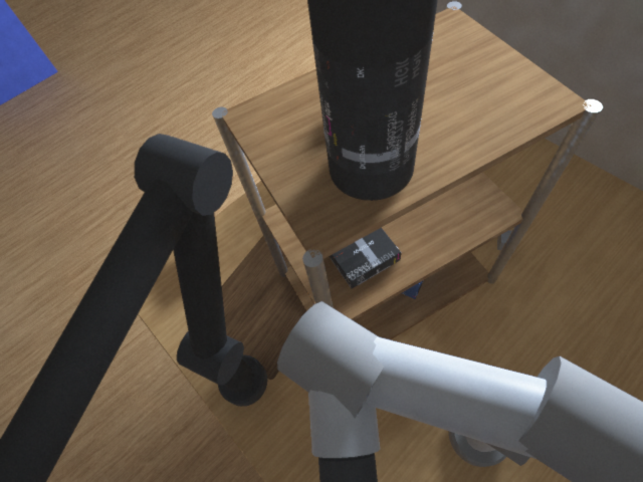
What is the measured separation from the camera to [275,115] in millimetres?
492

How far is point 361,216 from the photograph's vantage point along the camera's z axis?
1.348ft

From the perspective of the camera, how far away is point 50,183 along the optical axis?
7.701 ft

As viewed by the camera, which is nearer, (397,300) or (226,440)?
(397,300)

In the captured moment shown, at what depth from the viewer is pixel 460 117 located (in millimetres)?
462

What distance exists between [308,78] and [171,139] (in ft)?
0.642

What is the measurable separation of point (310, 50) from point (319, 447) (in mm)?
2750

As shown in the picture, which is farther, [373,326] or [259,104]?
[373,326]

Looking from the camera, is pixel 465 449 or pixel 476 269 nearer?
pixel 465 449

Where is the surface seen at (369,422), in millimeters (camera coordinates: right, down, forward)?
(37, 140, 326)

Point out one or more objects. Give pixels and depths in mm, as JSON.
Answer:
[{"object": "box", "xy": [366, 257], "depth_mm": 599}]

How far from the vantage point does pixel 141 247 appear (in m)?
0.382

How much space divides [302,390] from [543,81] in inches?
23.67

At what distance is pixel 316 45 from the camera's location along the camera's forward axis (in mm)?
299

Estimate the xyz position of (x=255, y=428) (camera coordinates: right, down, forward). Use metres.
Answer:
(-0.115, 0.326, 0.737)

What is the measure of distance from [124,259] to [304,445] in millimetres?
495

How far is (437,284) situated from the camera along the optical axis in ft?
2.699

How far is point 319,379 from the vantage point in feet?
1.077
